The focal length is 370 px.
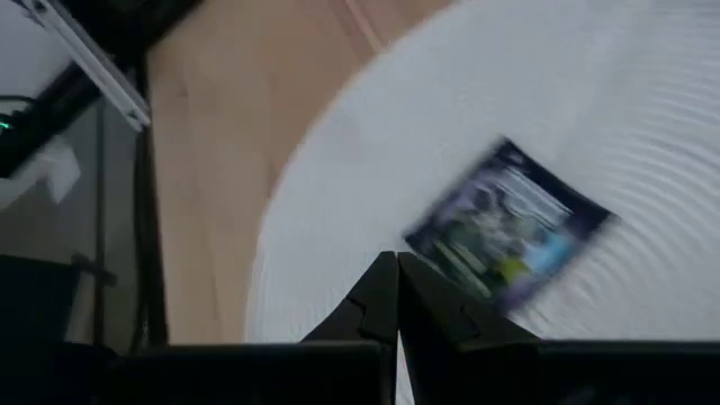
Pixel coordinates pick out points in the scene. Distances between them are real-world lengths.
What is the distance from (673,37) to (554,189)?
8.7 cm

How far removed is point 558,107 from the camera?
0.586 ft

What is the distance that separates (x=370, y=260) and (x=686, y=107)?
0.523ft

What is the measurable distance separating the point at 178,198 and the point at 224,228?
0.226 feet

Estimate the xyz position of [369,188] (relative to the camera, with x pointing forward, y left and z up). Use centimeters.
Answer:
(21.5, -0.1, 0.9)

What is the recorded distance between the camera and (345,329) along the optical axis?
0.201 feet

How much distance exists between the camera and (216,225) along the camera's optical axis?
0.269 metres

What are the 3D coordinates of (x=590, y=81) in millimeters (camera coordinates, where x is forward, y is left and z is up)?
(175, -108, 59)

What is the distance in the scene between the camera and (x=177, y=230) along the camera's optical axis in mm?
289

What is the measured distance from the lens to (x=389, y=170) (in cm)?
21.2

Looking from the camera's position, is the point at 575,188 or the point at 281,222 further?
the point at 281,222

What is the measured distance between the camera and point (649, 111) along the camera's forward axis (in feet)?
0.525

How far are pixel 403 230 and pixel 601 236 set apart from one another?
0.091 metres

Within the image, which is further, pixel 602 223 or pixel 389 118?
pixel 389 118

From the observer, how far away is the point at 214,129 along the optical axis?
1.004ft

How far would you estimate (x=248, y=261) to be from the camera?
0.243 metres

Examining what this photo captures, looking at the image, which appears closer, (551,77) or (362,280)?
(362,280)
